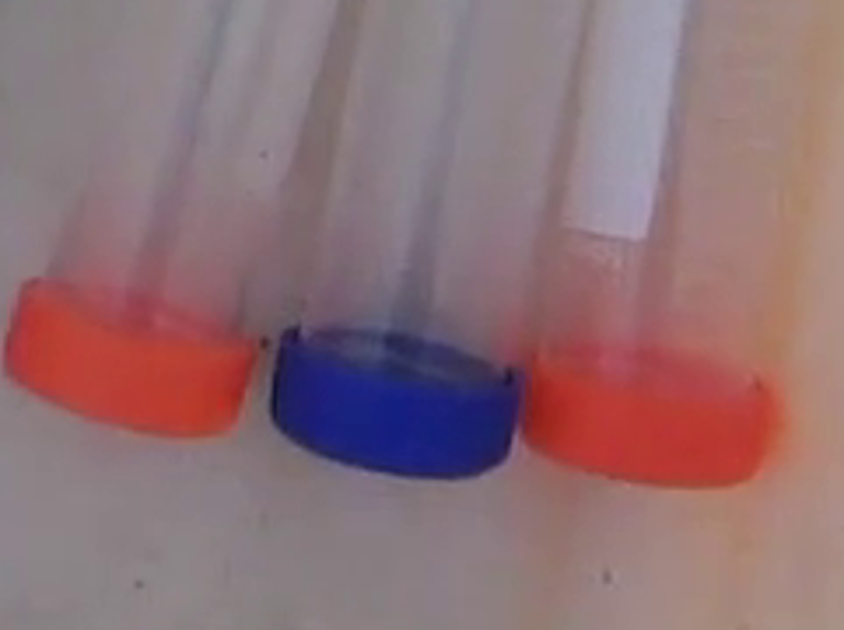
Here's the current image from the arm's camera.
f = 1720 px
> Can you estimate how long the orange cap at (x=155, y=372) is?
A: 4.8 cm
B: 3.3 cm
B
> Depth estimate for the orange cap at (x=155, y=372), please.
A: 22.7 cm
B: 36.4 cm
A
